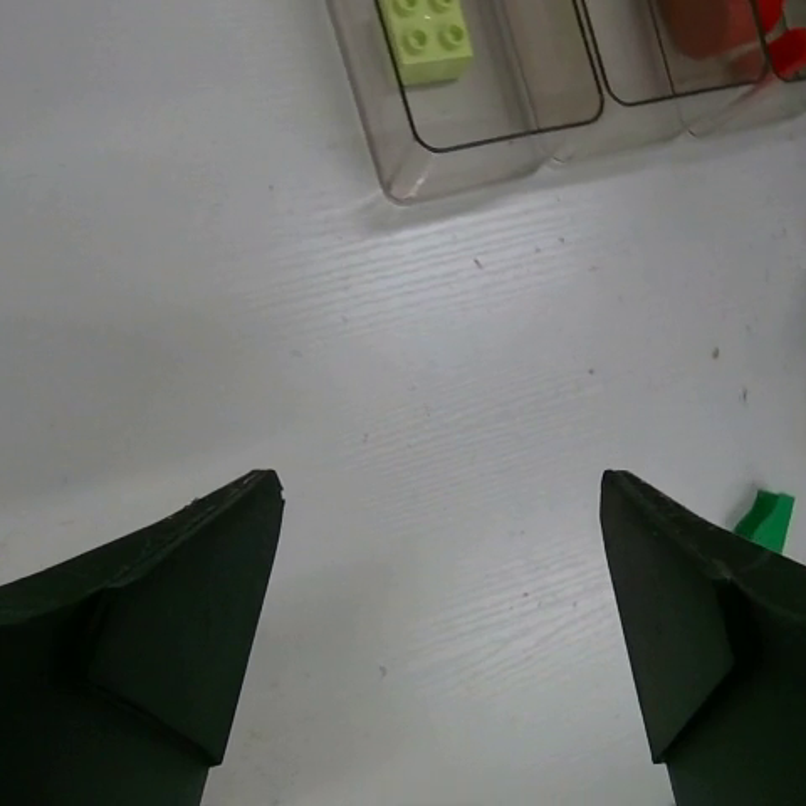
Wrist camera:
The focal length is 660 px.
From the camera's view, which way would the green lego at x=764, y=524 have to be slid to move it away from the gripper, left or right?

right

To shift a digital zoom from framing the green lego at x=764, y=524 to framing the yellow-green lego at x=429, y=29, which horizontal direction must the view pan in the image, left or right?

left

